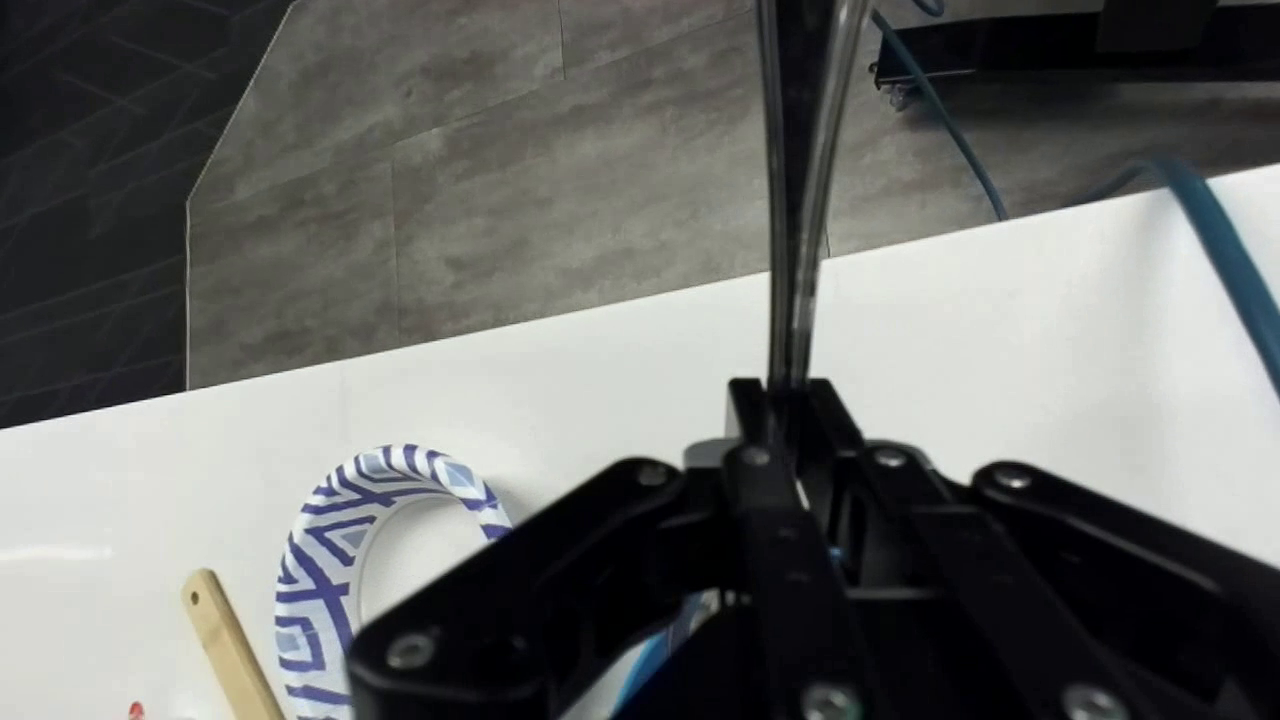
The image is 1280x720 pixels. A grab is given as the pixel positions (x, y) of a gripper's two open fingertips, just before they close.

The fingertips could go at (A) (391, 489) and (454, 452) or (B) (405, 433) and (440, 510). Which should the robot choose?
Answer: B

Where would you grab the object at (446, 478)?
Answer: [[358, 438], [396, 558]]

